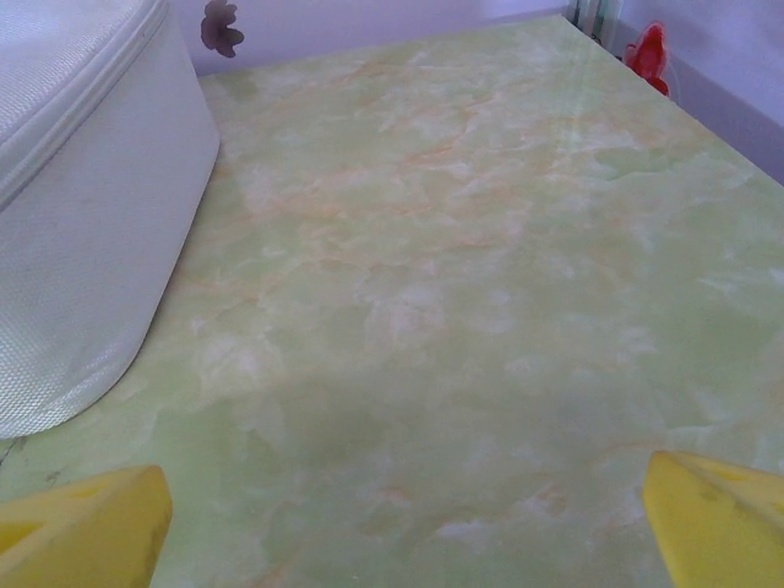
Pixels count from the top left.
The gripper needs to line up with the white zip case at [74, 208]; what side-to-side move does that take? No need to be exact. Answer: Left 11 centimeters.
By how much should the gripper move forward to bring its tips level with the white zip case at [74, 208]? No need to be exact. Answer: Roughly 9 centimeters.
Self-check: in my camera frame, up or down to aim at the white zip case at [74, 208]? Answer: Up.
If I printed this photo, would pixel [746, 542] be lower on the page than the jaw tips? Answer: Yes.
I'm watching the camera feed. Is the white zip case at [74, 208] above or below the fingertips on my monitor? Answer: Above.
